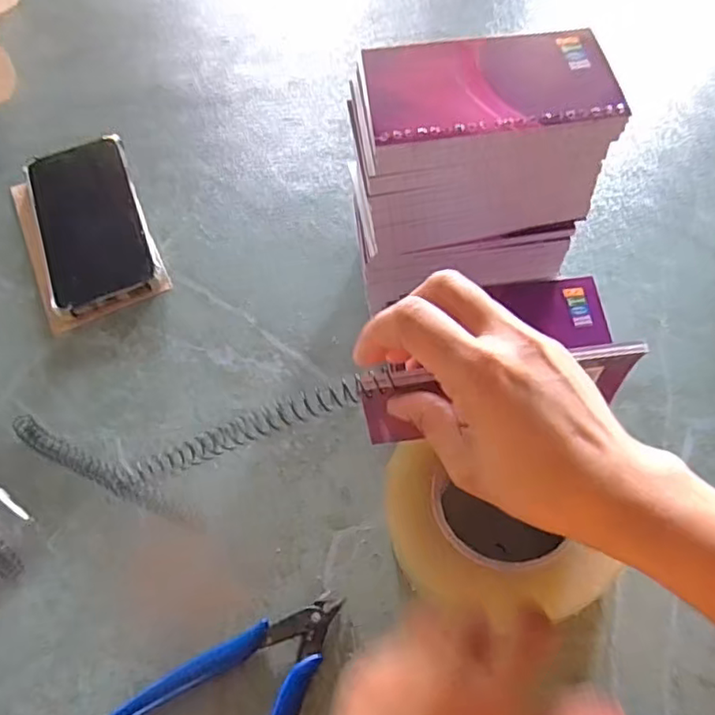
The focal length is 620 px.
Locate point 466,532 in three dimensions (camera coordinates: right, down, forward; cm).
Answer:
(5.7, 9.1, 31.6)

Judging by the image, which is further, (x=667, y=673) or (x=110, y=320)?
(x=110, y=320)

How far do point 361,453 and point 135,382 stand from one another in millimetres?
167

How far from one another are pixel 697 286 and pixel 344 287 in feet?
0.838

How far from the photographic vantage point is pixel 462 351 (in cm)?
22.0

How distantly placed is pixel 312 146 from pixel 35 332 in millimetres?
266

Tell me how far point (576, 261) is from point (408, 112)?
0.656ft

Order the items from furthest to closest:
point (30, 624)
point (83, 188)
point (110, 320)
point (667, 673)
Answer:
point (83, 188), point (110, 320), point (30, 624), point (667, 673)

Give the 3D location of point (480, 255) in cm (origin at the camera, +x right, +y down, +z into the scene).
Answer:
(7.8, -6.4, 38.8)

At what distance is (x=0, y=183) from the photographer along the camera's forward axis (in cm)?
56.7

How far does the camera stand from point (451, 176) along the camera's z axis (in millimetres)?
337

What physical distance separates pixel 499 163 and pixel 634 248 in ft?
0.612

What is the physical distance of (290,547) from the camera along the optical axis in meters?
0.371

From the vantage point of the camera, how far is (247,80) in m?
0.624

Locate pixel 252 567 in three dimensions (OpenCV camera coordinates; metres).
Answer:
(-0.061, 0.124, 0.366)

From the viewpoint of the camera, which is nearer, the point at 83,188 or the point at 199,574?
the point at 199,574

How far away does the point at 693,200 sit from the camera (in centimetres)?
48.1

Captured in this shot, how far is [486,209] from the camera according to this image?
1.172 ft

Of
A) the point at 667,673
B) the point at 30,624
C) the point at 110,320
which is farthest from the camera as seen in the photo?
the point at 110,320

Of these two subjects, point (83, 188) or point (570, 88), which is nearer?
point (570, 88)

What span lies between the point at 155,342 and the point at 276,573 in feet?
0.633

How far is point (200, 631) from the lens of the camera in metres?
0.353

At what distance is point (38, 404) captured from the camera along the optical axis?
17.47 inches
